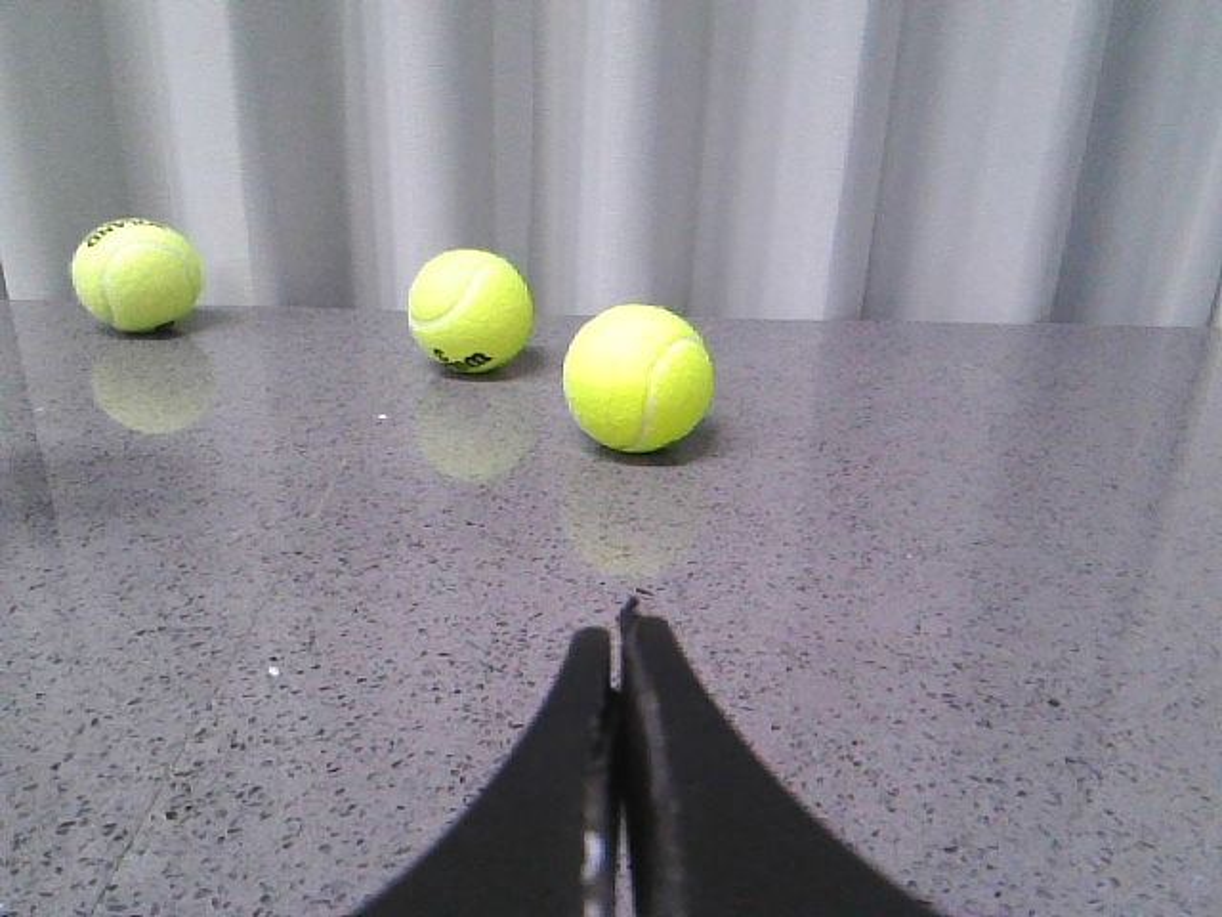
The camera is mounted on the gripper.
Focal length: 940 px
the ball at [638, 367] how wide 6.5 centimeters.
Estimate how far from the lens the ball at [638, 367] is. 39.5 centimeters.
